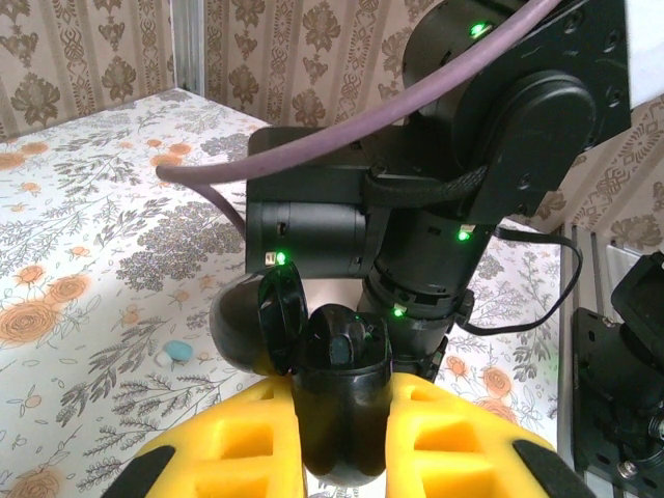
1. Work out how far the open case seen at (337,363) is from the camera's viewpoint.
Approximately 7.4 centimeters
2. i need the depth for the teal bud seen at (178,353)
Approximately 32.1 centimeters
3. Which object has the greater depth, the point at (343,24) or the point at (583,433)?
The point at (343,24)
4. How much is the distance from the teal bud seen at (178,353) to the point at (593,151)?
Approximately 59.1 centimeters
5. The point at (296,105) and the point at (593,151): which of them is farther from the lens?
The point at (296,105)
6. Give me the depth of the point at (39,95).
Approximately 56.7 centimeters
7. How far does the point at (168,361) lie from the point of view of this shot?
Approximately 32.7 centimeters
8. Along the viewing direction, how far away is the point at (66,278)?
Approximately 36.9 centimeters
